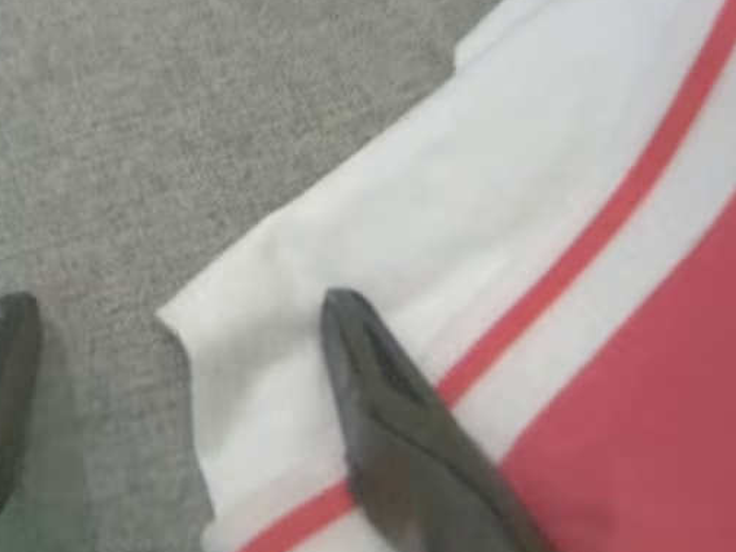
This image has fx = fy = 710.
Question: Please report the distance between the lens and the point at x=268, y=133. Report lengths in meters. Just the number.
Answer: 0.130

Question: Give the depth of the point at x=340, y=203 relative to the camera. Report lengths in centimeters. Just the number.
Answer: 13.3

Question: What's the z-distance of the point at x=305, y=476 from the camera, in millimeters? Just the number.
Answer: 113

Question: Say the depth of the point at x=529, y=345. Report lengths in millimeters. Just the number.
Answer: 125

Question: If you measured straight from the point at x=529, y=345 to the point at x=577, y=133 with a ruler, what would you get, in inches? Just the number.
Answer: 1.7

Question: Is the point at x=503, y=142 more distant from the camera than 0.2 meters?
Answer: no

